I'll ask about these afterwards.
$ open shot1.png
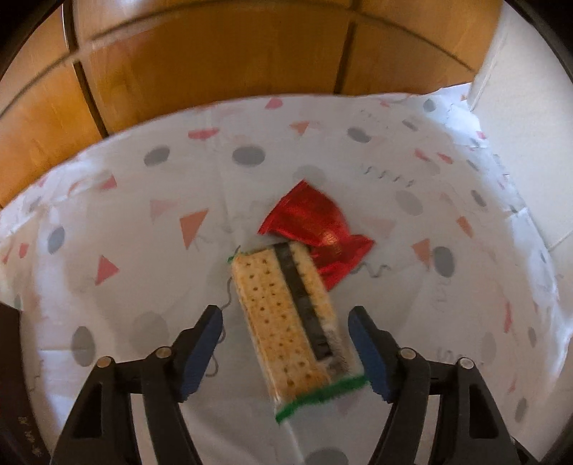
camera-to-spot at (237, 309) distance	12.9 centimeters
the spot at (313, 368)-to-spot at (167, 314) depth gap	2.1 centimeters
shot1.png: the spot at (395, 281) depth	14.6 centimeters
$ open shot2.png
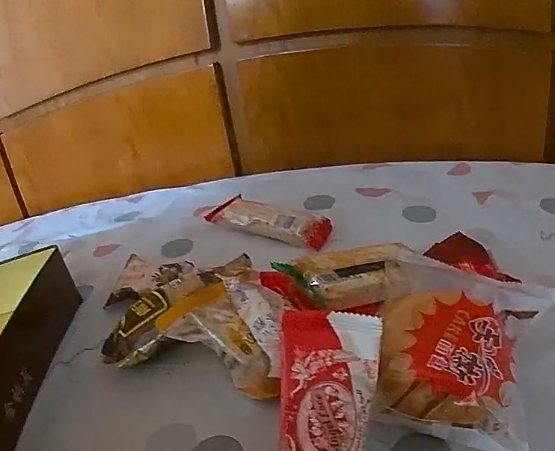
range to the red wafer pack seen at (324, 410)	18.4 centimeters
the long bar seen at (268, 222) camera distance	39.9 centimeters
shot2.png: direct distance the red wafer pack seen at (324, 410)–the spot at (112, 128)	52.9 centimeters
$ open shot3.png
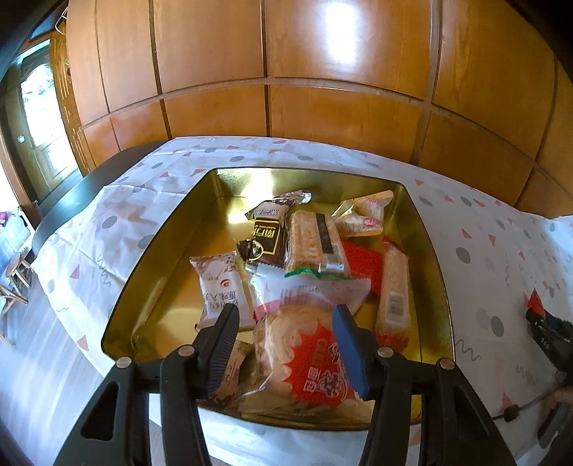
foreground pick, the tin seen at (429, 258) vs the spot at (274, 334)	the spot at (274, 334)
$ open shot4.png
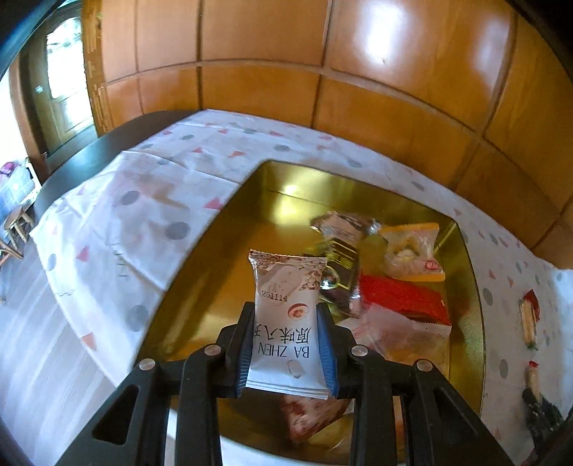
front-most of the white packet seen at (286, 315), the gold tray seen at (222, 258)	the white packet
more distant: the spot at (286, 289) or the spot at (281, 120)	the spot at (281, 120)
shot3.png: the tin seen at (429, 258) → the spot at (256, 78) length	54.3 centimeters
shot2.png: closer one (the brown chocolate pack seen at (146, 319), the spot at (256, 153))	the brown chocolate pack seen at (146, 319)
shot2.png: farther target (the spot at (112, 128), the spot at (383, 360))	the spot at (112, 128)
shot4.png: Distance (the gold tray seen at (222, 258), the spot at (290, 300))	13.0 centimeters
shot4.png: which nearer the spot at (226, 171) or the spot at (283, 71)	the spot at (226, 171)
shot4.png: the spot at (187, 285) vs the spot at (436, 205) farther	the spot at (436, 205)
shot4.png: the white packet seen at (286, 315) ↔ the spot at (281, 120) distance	55.0 centimeters
